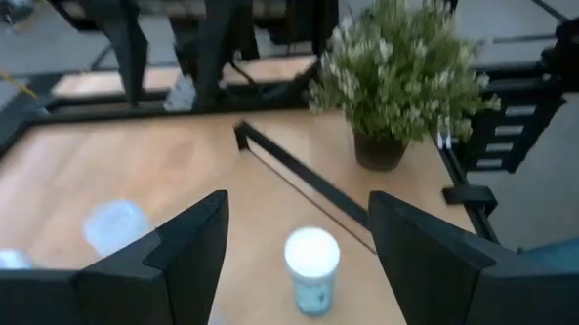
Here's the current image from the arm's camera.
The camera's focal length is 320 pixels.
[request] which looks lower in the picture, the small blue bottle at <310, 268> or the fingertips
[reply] In the picture, the small blue bottle at <310, 268> appears lower than the fingertips.
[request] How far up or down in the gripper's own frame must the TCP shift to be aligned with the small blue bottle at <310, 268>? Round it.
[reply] It's 2 in down in the gripper's frame.
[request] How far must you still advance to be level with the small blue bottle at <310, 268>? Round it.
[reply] Something like 1 in.
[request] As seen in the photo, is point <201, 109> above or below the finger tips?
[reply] In the photo, point <201, 109> is above the finger tips.
